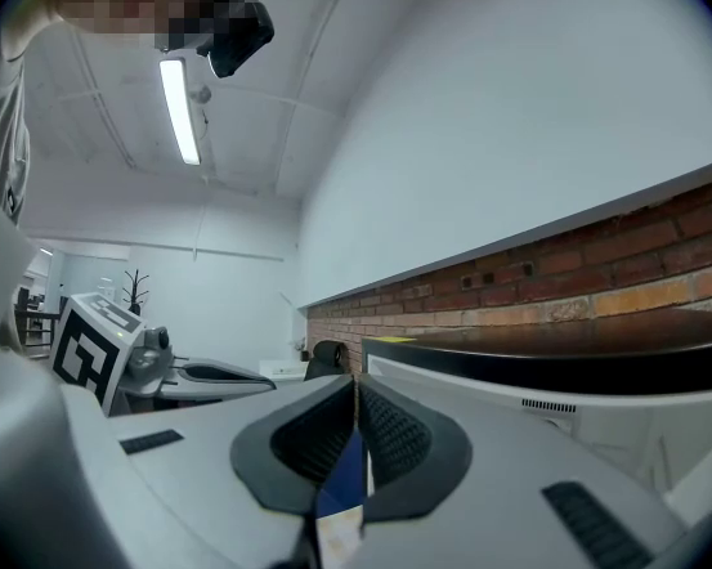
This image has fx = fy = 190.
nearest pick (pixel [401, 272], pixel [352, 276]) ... pixel [401, 272]
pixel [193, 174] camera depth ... 216.8 centimetres
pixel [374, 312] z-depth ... 107.6 centimetres
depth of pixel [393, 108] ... 76.8 centimetres
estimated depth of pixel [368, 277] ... 88.2 centimetres
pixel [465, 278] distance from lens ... 58.0 centimetres
